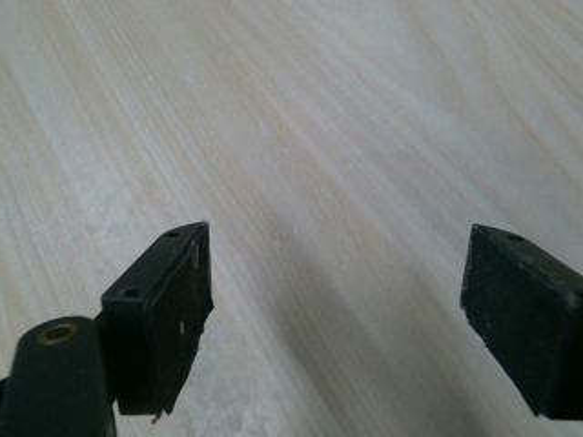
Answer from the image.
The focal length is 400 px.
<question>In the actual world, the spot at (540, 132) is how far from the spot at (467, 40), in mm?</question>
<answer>About 42mm.</answer>
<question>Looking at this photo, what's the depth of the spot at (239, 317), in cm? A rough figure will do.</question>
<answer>About 13cm.</answer>
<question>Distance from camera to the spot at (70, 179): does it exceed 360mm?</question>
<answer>No.</answer>
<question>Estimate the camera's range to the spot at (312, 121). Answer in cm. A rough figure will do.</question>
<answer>About 14cm.</answer>
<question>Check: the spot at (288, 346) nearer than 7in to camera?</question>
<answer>Yes.</answer>
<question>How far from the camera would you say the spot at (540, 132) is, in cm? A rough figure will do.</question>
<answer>About 13cm.</answer>
